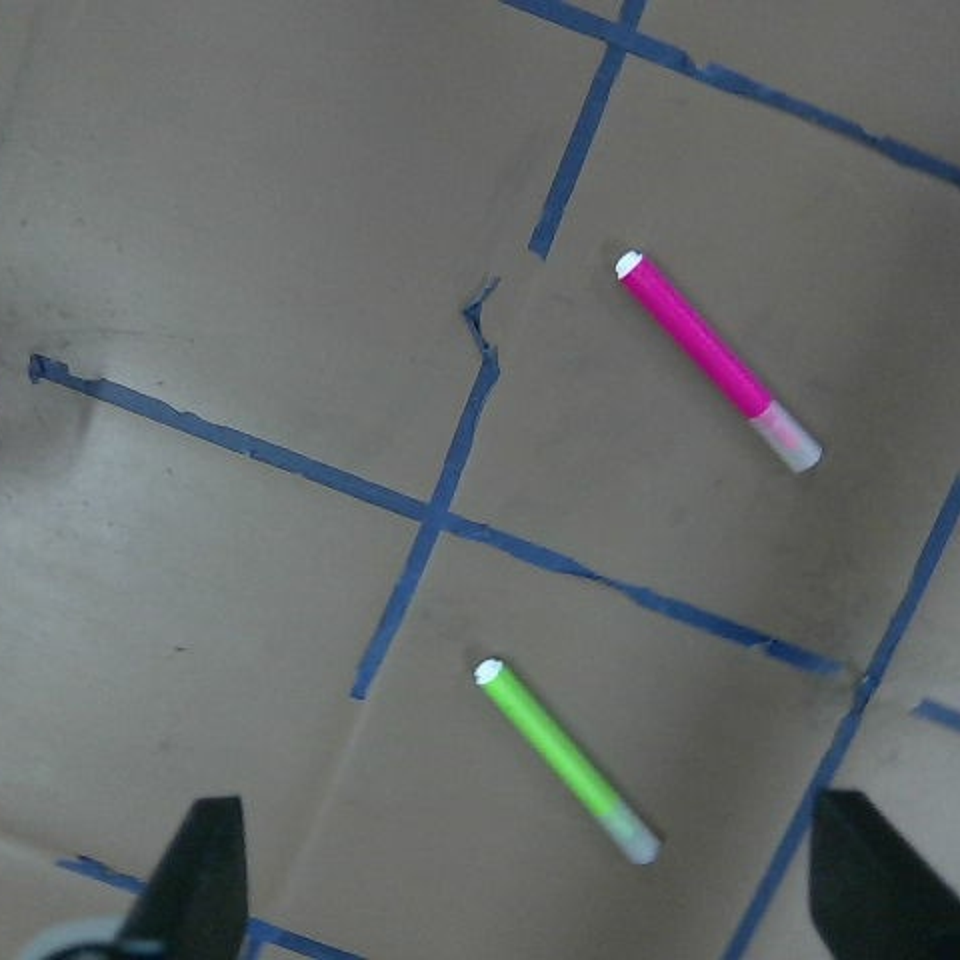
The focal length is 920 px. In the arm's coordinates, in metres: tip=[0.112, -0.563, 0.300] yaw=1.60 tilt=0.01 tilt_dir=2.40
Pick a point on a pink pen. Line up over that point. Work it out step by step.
Pink pen: pixel (643, 279)
Where the gripper would land: (476, 546)
Gap right in the picture ≈ 0.079 m
Gap up in the picture ≈ 0.127 m
Picture right, in the arm's axes = (cos(yaw), sin(yaw)) = (cos(1.60), sin(1.60)) = (-0.029, 1.000)
Picture up, in the arm's axes = (-sin(yaw), cos(yaw)) = (-1.000, -0.029)
Move = gap right * picture right + gap up * picture up = 0.079 * (-0.029, 1.000) + 0.127 * (-1.000, -0.029) = (-0.129, 0.075) m
Goal = tip + move = (0.112, -0.563) + (-0.129, 0.075) = (-0.017, -0.488) m
Distance to move = sqrt((-0.129)^2 + 0.075^2) = 0.149 m
Lined up before the move (within 0.02 m)? 0.149 >= 0.02, so no
